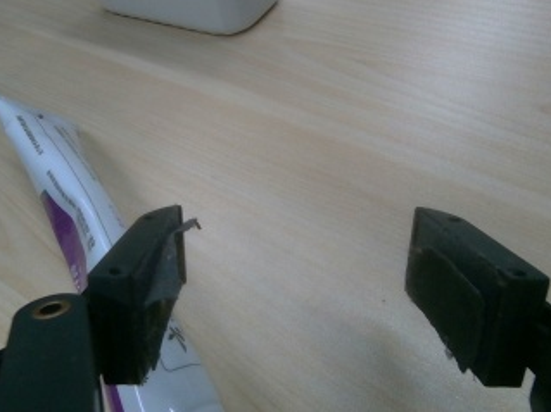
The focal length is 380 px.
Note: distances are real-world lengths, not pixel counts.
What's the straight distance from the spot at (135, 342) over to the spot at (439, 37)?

~23.8 cm

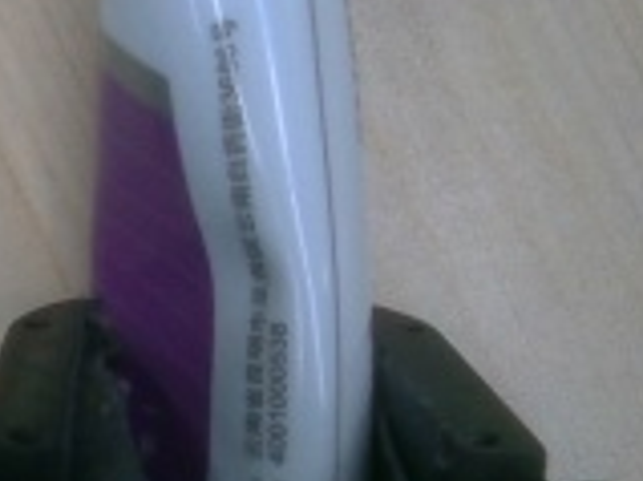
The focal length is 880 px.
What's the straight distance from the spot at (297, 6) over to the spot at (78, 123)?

~4.9 cm

